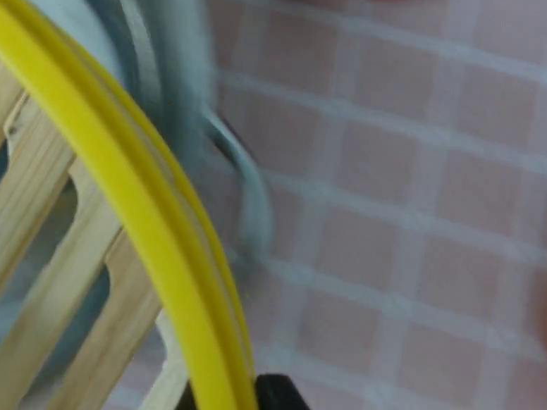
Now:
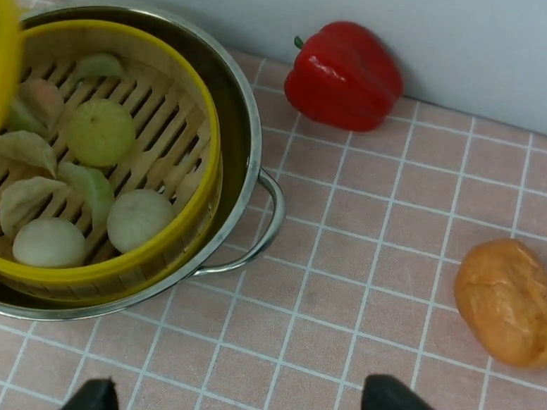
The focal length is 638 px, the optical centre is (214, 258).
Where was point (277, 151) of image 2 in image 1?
[228, 35]
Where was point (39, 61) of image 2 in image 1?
out of view
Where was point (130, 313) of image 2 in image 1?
hidden
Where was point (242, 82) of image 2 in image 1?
out of view
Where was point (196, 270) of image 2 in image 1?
hidden
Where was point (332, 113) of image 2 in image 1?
out of view
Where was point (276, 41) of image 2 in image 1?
out of view
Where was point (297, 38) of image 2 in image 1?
out of view
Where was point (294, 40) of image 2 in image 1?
out of view
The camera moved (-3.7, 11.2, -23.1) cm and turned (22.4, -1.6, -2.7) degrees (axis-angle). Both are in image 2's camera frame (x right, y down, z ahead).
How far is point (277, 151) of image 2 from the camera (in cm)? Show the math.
Same point in image 1: (228, 35)
Lens distortion: small
Corrected for the turn = (228, 35) rotated by (-22.4, 1.6, 2.7) degrees = (249, 294)
Shift in y = 294 - 151 = 143 px
Pixels from centre = 294 - 258 = 36 px
Depth = (focal length * move down - pixels from centre * move ahead) / shift = (638 * 11.2 - 36 * (-23.1)) / 143 = (7145.6 - (-831.6)) / 143 = 7977.2 / 143 = 55.8 cm
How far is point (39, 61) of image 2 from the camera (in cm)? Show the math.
Same point in image 1: out of view, so can't triangulate
Estimated depth: about 52.3 cm
